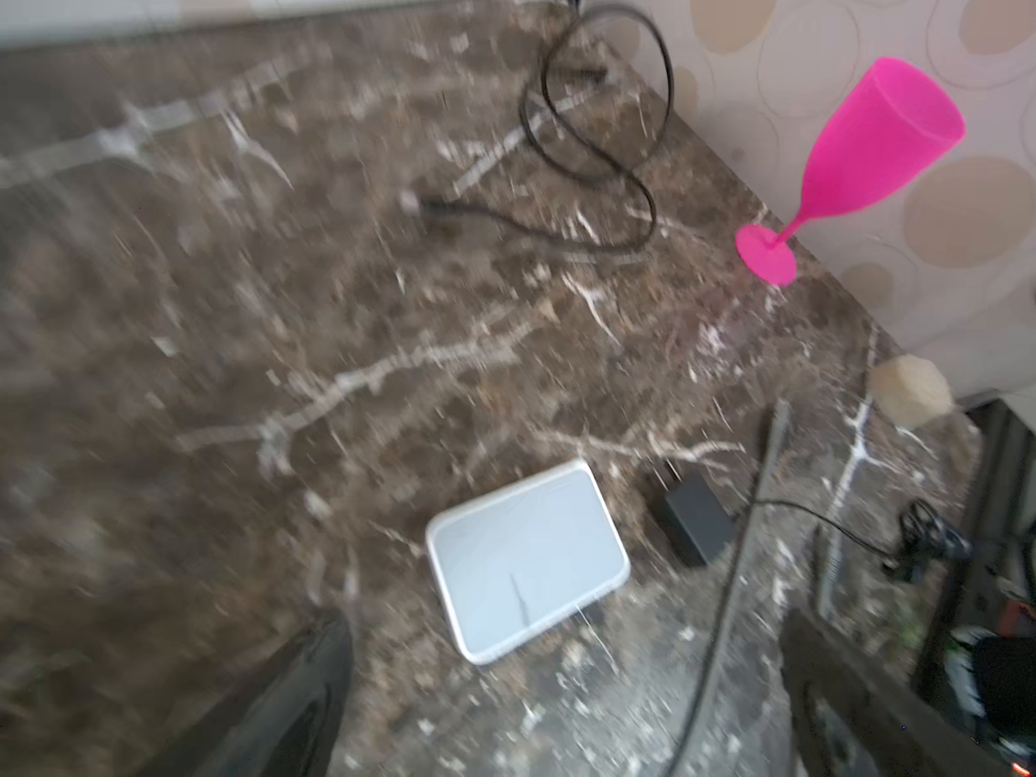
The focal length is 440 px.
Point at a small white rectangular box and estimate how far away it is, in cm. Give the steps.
Pixel: (527, 564)
Edges: (441, 598), (614, 525)
Size in the image = √((614 - 441)² + (598 - 525)²) = 188 px
True size ≈ 10.4 cm
Depth = focal length × true size / size in the image = 440 × 10.4 / 188 = 24.3 cm
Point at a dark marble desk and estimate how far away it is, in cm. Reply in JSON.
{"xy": [148, 348], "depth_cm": 24.3}
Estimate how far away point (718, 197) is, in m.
0.478
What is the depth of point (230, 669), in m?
0.201
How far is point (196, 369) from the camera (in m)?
0.247
